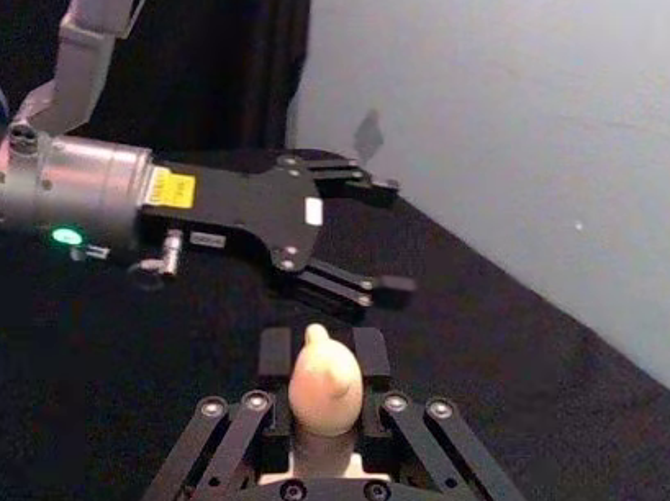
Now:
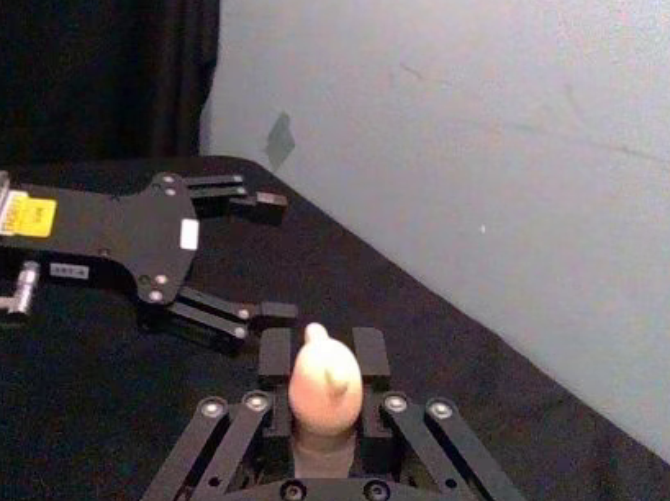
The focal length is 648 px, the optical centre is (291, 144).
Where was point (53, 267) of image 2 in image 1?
[193, 236]
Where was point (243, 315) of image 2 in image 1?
[366, 286]
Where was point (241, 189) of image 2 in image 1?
[357, 172]
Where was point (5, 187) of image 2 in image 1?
[150, 163]
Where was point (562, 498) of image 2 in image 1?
[660, 486]
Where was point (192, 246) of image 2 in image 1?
[317, 222]
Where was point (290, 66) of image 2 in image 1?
[382, 62]
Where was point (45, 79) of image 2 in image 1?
[145, 70]
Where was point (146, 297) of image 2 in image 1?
[279, 265]
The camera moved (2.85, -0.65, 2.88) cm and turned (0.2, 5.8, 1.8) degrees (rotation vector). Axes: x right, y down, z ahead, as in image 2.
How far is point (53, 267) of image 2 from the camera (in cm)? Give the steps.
Same point in image 1: (193, 236)
Lens distortion: small
Corrected for the turn = (193, 236) rotated by (-0.2, -5.8, -1.8) degrees = (128, 244)
Disparity in x = 128 - 53 = 75 px
Pixels from centre = 128 - 291 = -163 px
Depth = (focal length × move right - pixels from centre × move ahead) / disparity = (648 × 2.85 - (-163) × 2.88) / 75 = (1846.8 - (-469.44)) / 75 = 2316.24 / 75 = 30.9 cm
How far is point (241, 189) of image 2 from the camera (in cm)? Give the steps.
Same point in image 1: (357, 172)
Lens distortion: small
Corrected for the turn = (357, 172) rotated by (-0.2, -5.8, -1.8) degrees = (292, 173)
Disparity in x = 292 - 241 = 51 px
Pixels from centre = 292 - 291 = 1 px
Depth = (focal length × move right - pixels from centre × move ahead) / disparity = (648 × 2.85 - 1 × 2.88) / 51 = (1846.8 - 2.88) / 51 = 1843.92 / 51 = 36.2 cm
